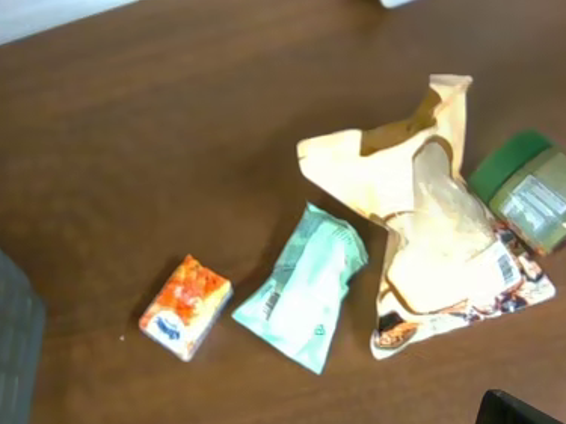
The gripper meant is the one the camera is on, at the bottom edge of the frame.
Query: How far are the pincers' tips from the green lid at (529, 142)?
Result: ~37.6 cm.
